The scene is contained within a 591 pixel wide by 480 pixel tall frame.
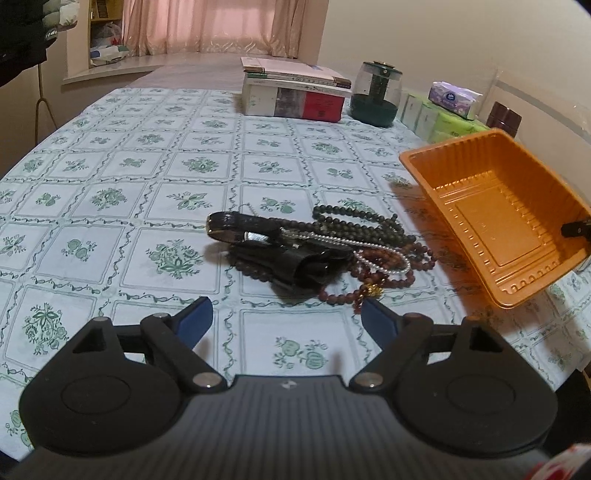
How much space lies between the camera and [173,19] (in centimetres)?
140.4

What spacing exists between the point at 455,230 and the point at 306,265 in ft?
0.533

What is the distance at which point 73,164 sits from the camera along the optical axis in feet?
1.016

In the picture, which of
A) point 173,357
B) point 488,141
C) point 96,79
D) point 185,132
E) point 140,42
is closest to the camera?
point 173,357

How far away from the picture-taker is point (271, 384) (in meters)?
0.059

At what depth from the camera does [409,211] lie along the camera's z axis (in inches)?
13.38

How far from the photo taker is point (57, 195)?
0.839ft

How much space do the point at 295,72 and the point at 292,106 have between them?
0.252 ft

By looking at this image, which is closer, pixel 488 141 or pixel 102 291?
pixel 102 291

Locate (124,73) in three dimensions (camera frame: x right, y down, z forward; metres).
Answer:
(-0.892, -0.879, 1.117)

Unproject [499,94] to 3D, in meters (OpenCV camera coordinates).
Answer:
(1.402, -0.927, 1.234)

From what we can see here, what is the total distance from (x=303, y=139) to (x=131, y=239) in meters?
0.338

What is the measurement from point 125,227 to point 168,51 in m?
2.026

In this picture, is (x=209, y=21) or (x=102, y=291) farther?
(x=209, y=21)

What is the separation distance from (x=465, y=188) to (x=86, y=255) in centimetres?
47.3

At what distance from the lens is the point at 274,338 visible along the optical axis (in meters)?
0.186

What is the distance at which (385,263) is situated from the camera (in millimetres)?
244

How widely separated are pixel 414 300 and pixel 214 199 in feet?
0.755

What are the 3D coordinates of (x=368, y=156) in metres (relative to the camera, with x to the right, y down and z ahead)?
(0.137, -0.132, 0.443)

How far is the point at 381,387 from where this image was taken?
0.185ft

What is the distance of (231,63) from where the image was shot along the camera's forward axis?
3.626 feet

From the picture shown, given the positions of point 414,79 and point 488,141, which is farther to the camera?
point 414,79

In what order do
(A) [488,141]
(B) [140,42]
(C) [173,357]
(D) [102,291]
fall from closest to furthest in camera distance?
1. (C) [173,357]
2. (D) [102,291]
3. (A) [488,141]
4. (B) [140,42]
